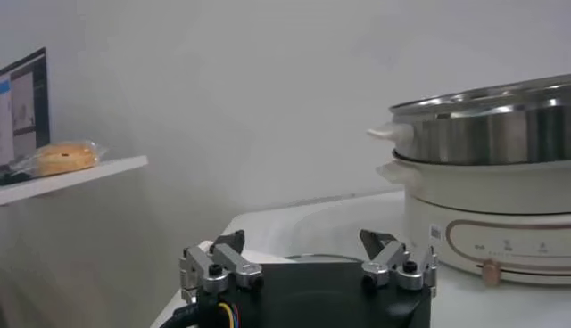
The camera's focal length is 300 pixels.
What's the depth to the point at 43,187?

roughly 41.5 cm

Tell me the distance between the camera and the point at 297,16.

roughly 72.1 cm

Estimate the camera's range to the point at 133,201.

roughly 89.5 cm

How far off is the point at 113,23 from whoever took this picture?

roughly 79.5 cm

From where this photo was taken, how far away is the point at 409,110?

roughly 39.5 cm

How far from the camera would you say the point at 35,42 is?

roughly 84.1 cm

